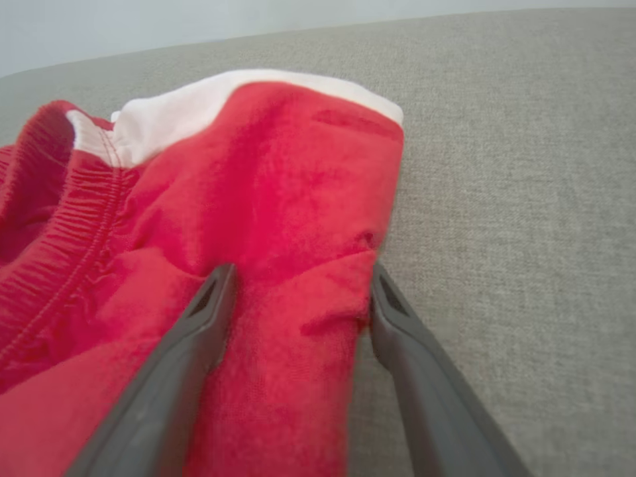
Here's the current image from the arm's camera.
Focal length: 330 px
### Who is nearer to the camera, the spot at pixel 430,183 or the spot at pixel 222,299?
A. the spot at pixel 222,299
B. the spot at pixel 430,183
A

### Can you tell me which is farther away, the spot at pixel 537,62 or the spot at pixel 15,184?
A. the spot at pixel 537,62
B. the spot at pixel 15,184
A

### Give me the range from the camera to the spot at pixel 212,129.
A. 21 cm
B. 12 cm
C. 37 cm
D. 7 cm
B

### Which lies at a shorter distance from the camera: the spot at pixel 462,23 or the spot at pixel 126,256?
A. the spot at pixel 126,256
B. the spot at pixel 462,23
A

